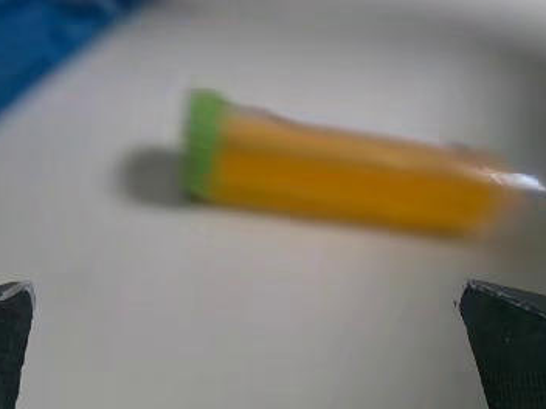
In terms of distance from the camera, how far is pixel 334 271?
0.193 meters

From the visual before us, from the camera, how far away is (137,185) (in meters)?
0.209

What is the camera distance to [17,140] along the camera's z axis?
0.220 meters

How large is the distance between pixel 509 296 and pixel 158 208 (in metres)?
0.132

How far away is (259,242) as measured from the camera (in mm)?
197

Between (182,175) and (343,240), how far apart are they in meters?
0.060

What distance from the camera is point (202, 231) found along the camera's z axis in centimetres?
19.7

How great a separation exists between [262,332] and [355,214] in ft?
0.196

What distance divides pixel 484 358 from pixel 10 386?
0.071 m

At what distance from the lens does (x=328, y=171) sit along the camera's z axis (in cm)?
20.0

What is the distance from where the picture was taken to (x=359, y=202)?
0.677ft

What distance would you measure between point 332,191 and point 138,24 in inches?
6.15

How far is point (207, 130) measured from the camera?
0.192 metres

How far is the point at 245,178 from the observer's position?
0.199 m

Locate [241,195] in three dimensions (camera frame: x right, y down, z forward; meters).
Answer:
(-0.011, -0.003, 0.203)

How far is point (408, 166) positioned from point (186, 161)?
0.230 ft

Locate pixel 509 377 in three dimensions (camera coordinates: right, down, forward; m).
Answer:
(0.033, 0.025, 0.090)

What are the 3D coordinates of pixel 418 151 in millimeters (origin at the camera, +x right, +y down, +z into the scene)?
(46, -17, 207)
